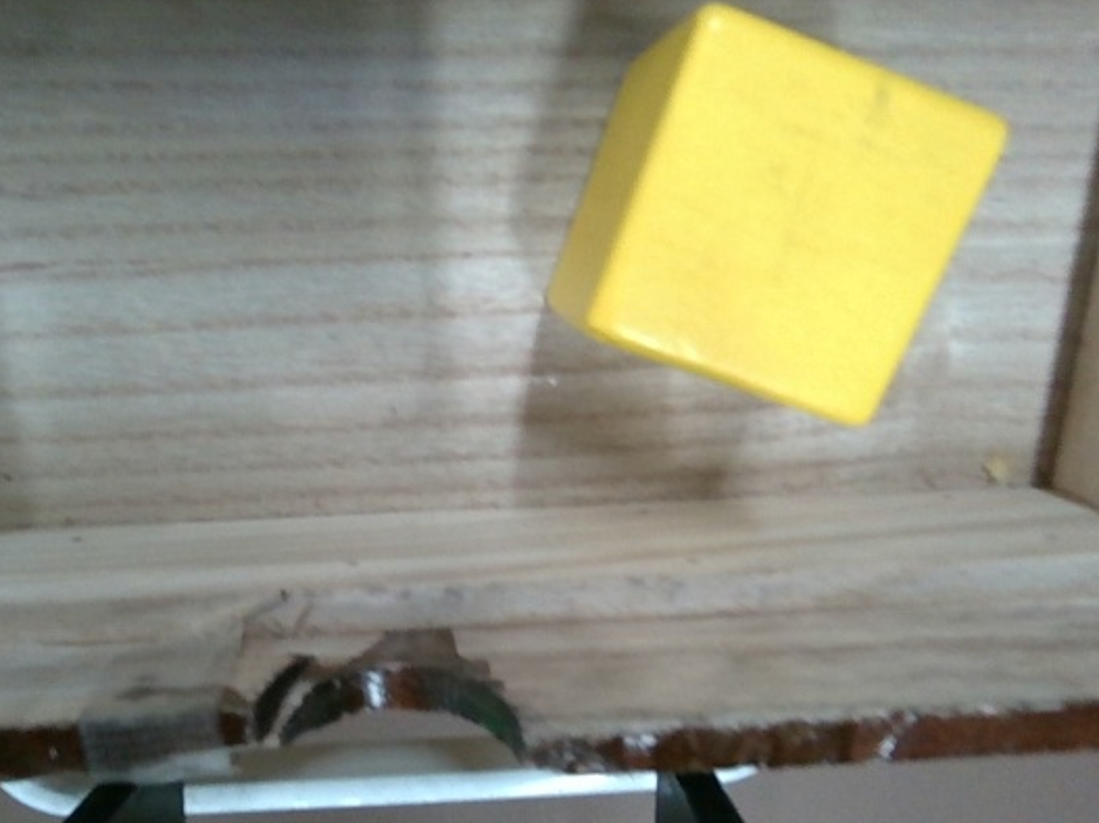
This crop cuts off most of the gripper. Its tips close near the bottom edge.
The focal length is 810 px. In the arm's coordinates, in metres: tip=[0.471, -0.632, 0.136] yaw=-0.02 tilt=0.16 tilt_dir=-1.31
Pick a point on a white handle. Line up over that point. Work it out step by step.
White handle: at (380, 790)
Spot straight below the gripper: (418, 783)
Error right in the image ≈ -0.008 m
Error up in the image ≈ -0.001 m
Image right, in the arm's axes = (cos(yaw), sin(yaw)) = (cos(-0.02), sin(-0.02)) = (1.000, -0.020)
Image up, in the arm's axes = (-sin(yaw), cos(yaw)) = (0.020, 1.000)
Move = error right × image right + error up × image up = -0.008 × (1.000, -0.020) + (-0.001) × (0.020, 1.000) = (-0.008, -0.001) m
Goal = tip + move = (0.471, -0.632) + (-0.008, -0.001) = (0.463, -0.633) m
Length of the move = √((-0.008)² + (-0.001)²) = 0.008 m
Already lined up (within 0.02 m)? 0.008 < 0.02, so yes
